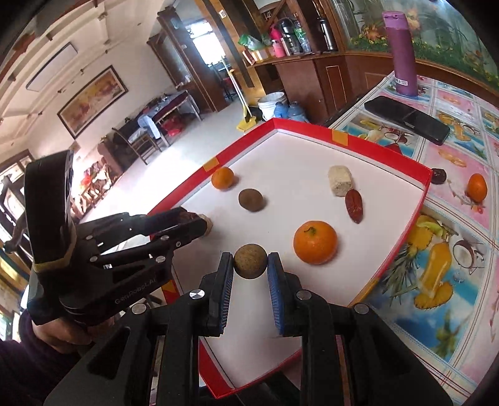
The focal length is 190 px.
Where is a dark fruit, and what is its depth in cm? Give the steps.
Position in the image: (250, 258)
Edges: (250, 243), (250, 279)
Span in the image = 279 - 243 = 36 px
Real span ≈ 2.3 cm
Distance = focal length · real span / span in the image = 190 · 2.3 / 36 = 12.1 cm
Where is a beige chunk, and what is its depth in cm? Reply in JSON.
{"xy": [340, 176], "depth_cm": 16.7}
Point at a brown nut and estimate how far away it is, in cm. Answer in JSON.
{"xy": [352, 198], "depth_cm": 15.7}
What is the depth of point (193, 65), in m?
2.707
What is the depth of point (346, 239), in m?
0.149
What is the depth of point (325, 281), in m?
0.134
